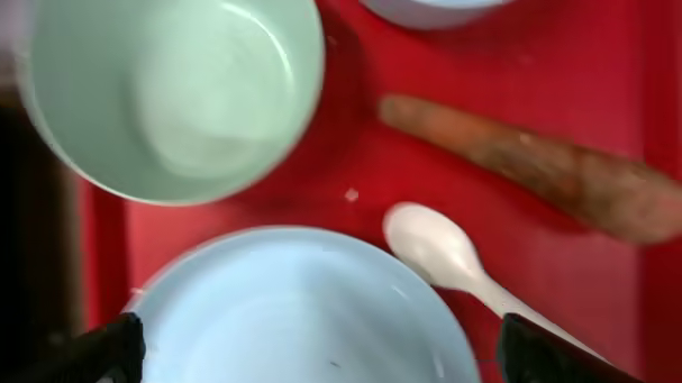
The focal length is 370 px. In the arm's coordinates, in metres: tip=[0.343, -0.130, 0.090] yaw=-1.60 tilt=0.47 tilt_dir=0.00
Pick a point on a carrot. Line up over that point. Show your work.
Carrot: pixel (606, 189)
Spot straight below the gripper: (323, 272)
Error right in the picture ≈ 0.124 m
Error up in the picture ≈ 0.042 m
Picture right, in the arm's axes = (cos(yaw), sin(yaw)) = (cos(-1.60), sin(-1.60)) = (-0.029, -1.000)
Picture up, in the arm's axes = (-sin(yaw), cos(yaw)) = (1.000, -0.029)
Move = error right · picture right + error up · picture up = 0.124 · (-0.029, -1.000) + 0.042 · (1.000, -0.029) = (0.038, -0.125) m
New position = tip + move = (0.343, -0.130) + (0.038, -0.125) = (0.381, -0.255) m
Distance to move = √(0.038² + (-0.125)²) = 0.131 m
Lined up to begin with (within 0.02 m)? 0.131 ≥ 0.02, so no
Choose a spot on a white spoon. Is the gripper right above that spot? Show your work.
White spoon: pixel (428, 242)
Spot straight below the gripper: (323, 272)
Error right in the picture ≈ 0.052 m
Error up in the picture ≈ 0.017 m
Picture right, in the arm's axes = (cos(yaw), sin(yaw)) = (cos(-1.60), sin(-1.60)) = (-0.029, -1.000)
Picture up, in the arm's axes = (-sin(yaw), cos(yaw)) = (1.000, -0.029)
Move = error right · picture right + error up · picture up = 0.052 · (-0.029, -1.000) + 0.017 · (1.000, -0.029) = (0.015, -0.052) m
New position = tip + move = (0.343, -0.130) + (0.015, -0.052) = (0.358, -0.182) m
Distance to move = √(0.015² + (-0.052)²) = 0.054 m
Lined up (within 0.02 m)? 0.054 ≥ 0.02, so no
